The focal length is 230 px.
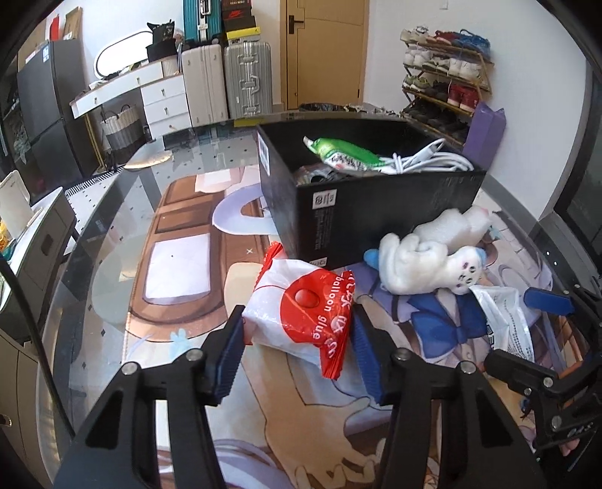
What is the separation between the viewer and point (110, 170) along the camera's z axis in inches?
53.19

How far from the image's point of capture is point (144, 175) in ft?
0.948

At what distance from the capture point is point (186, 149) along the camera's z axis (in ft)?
1.137

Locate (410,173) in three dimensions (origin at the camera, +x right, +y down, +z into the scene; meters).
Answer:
(0.067, -0.046, 0.123)

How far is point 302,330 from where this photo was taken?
0.325 feet

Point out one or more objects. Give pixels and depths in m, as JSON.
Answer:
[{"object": "black box", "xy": [376, 210], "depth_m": 0.135}, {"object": "red-and-white balloon-glue packet", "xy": [301, 312], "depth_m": 0.105}, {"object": "printed mat", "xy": [180, 263], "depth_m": 0.169}]

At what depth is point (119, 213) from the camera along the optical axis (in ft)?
0.739

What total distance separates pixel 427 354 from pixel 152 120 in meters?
1.999

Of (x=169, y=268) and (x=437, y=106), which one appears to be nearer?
(x=169, y=268)

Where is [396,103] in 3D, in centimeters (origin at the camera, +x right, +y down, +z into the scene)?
(92.9, -142.0, 177.5)

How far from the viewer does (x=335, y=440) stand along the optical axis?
89mm

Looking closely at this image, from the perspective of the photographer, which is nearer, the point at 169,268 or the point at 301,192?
the point at 301,192

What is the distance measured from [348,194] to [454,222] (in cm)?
10.2

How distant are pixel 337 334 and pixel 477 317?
0.414 ft

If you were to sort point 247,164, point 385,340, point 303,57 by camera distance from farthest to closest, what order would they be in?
point 303,57, point 247,164, point 385,340

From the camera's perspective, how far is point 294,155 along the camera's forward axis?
212mm

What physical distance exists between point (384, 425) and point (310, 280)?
0.094 meters

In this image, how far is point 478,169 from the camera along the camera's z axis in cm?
15.1
